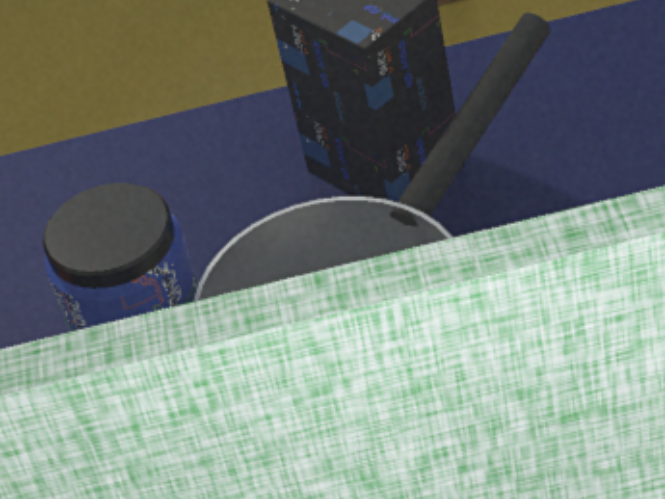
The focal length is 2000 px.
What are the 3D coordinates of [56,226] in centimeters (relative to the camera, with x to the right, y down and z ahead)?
(-17.0, -1.4, 123.3)

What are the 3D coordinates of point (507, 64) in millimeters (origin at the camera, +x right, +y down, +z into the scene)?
(114, -120, 1302)

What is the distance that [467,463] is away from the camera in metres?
0.687

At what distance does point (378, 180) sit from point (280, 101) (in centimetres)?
16.0

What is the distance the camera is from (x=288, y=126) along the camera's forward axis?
1.475m

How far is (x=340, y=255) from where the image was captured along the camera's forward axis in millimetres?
1304

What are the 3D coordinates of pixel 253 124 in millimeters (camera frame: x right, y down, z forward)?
(-58, -93, 1483)

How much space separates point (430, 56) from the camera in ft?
4.359

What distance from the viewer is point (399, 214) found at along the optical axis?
1.258 metres

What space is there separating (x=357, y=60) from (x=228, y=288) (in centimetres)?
16.8

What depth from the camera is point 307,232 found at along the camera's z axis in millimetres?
1287

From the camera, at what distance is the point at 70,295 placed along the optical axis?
1217 mm

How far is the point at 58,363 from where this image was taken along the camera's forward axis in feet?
2.068

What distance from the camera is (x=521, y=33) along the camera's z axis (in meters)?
1.313
